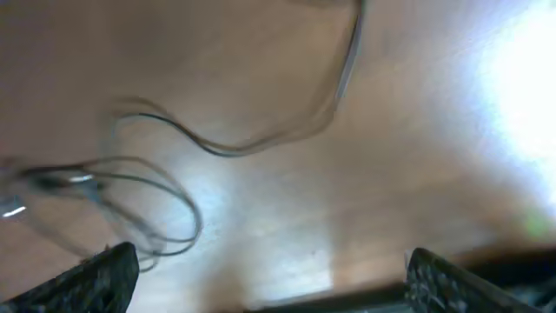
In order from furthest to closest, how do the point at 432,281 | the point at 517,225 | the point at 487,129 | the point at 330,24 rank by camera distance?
the point at 517,225
the point at 487,129
the point at 330,24
the point at 432,281

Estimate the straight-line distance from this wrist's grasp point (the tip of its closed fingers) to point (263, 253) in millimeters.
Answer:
252

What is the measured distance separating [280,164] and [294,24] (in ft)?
0.384

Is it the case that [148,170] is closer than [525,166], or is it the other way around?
[525,166]

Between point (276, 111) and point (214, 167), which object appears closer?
point (276, 111)

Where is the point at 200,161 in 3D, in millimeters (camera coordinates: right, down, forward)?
(-71, 5, 264)

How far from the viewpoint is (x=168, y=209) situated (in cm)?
31.0

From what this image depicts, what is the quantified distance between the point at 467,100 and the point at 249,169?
0.180 metres

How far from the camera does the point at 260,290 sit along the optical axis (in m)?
0.385

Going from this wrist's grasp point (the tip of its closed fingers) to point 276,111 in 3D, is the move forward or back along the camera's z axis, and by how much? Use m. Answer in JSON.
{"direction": "forward", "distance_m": 0.129}

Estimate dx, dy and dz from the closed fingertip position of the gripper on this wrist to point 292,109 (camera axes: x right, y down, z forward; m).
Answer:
(0.013, -0.071, 0.127)

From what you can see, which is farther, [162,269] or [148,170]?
[162,269]

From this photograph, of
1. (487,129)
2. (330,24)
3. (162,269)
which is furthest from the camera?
(162,269)

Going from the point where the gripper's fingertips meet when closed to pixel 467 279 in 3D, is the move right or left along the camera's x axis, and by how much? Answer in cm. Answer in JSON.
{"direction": "right", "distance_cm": 4.8}

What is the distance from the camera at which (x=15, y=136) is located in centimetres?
28.0

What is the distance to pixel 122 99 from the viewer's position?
23.7 centimetres

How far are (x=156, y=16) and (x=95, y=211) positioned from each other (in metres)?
0.249

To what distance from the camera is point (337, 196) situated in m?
0.267

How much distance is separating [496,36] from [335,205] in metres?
0.177

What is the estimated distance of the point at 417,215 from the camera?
10.52 inches

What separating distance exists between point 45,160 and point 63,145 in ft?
0.126

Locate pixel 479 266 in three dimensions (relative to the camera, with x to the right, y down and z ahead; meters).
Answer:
(0.217, 0.117, 0.297)

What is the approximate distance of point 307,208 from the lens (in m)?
0.281

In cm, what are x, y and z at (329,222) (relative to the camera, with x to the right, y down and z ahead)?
(5.5, 6.8, 28.8)

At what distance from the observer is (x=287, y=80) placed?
208 millimetres

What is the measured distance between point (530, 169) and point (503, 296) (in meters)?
0.223

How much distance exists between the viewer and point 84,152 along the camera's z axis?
0.278 metres
